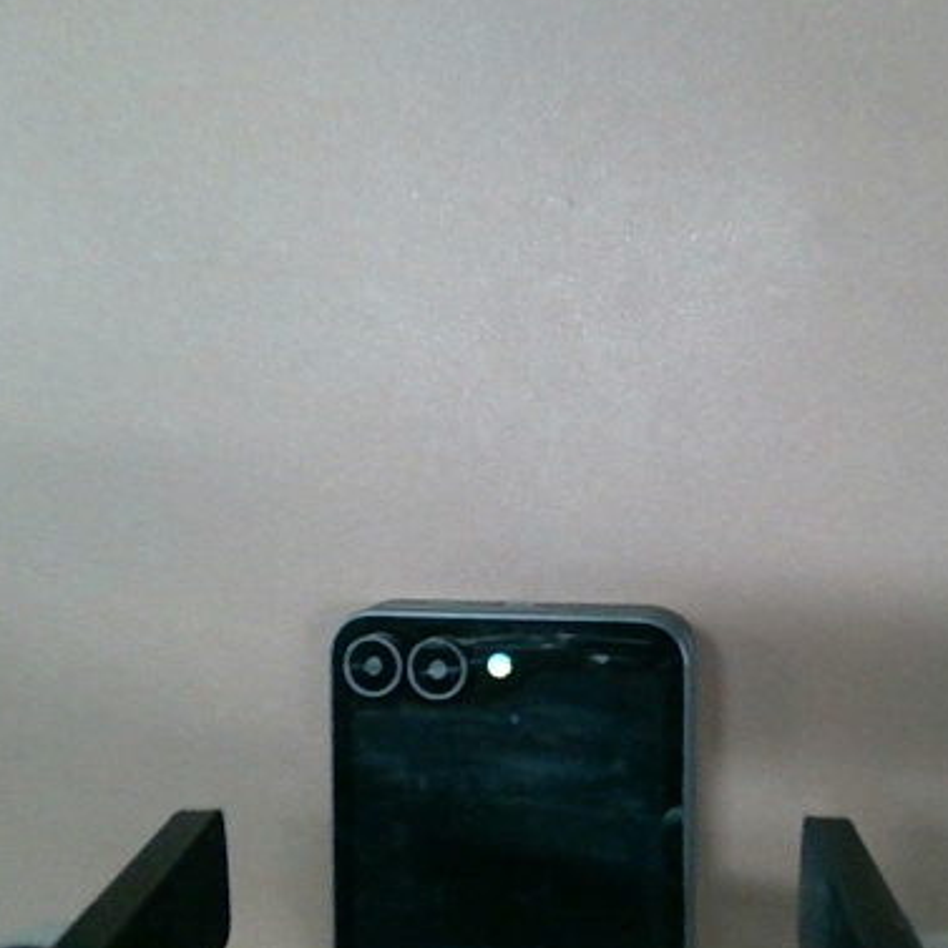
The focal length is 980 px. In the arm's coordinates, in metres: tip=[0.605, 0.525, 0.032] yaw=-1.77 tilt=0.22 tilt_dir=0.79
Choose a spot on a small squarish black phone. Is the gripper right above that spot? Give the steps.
Small squarish black phone: at (511, 823)
Going straight down, the gripper lands at: (550, 801)
Offset right in the picture ≈ -0.007 m
Offset up in the picture ≈ -0.005 m
Picture right, in the arm's axes = (cos(yaw), sin(yaw)) = (cos(-1.77), sin(-1.77)) = (-0.198, -0.980)
Picture up, in the arm's axes = (-sin(yaw), cos(yaw)) = (0.980, -0.198)
Move = offset right × picture right + offset up × picture up = -0.007 × (-0.198, -0.980) + (-0.005) × (0.980, -0.198) = (-0.004, 0.008) m
New position = tip + move = (0.605, 0.525) + (-0.004, 0.008) = (0.601, 0.533) m
Distance to move = √((-0.004)² + 0.008²) = 0.009 m
Lined up (within 0.02 m)? 0.009 < 0.02, so yes
